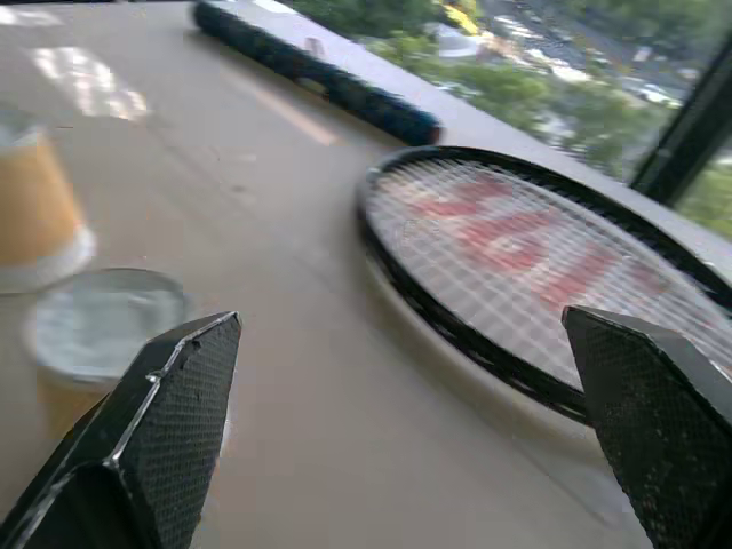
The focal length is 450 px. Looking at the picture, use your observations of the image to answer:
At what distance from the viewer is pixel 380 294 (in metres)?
0.303

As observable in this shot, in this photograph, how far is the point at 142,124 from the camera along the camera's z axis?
0.402 m

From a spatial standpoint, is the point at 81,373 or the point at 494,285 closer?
the point at 81,373

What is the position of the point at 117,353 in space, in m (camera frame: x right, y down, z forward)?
(-0.082, 0.026, 0.150)

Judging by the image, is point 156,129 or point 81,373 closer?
point 81,373

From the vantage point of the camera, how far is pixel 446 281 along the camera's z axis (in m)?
0.310

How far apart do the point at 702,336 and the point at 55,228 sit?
427 mm

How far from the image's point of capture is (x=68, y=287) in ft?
0.539

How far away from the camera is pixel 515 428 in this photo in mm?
248

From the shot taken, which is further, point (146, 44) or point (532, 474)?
point (146, 44)

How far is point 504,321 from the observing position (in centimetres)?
29.2

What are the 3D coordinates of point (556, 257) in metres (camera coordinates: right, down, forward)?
(0.156, -0.014, 0.357)

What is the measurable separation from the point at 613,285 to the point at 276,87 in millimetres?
402

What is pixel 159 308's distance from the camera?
166 millimetres

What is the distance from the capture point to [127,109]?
417 millimetres

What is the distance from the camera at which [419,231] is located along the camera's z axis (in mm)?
346

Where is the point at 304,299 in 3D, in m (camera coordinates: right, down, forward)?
(-0.036, 0.015, 0.288)

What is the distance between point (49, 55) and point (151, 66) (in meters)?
0.099

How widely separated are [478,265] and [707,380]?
10.64 inches

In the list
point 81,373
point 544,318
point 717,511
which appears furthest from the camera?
point 544,318

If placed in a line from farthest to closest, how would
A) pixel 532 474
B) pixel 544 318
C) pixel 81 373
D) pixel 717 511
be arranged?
pixel 544 318
pixel 532 474
pixel 81 373
pixel 717 511

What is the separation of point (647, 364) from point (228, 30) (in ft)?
2.017

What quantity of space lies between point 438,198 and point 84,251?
0.267 metres
